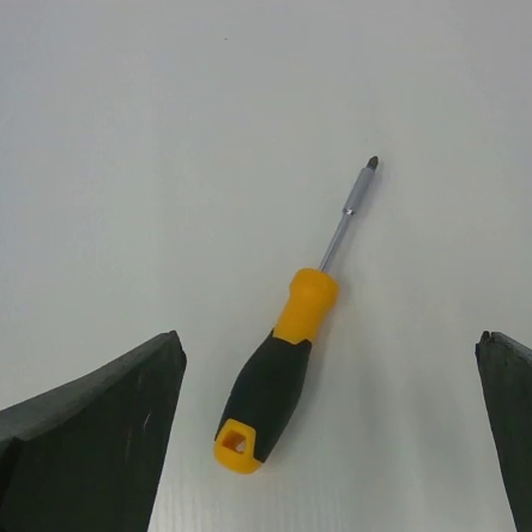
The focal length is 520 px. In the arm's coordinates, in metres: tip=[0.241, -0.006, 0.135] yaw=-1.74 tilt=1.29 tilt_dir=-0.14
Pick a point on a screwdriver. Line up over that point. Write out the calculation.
Screwdriver: at (272, 375)
Going straight down, the gripper lands at: (351, 414)
Error right in the image ≈ -0.036 m
Error up in the image ≈ 0.015 m
Image right, in the arm's axes = (cos(yaw), sin(yaw)) = (cos(-1.74), sin(-1.74)) = (-0.168, -0.986)
Image up, in the arm's axes = (-sin(yaw), cos(yaw)) = (0.986, -0.168)
Move = error right × image right + error up × image up = -0.036 × (-0.168, -0.986) + 0.015 × (0.986, -0.168) = (0.021, 0.033) m
Target = tip + move = (0.241, -0.006) + (0.021, 0.033) = (0.262, 0.027) m
Distance to move = √(0.021² + 0.033²) = 0.039 m
Lined up already (within 0.02 m)? 0.039 ≥ 0.02, so no
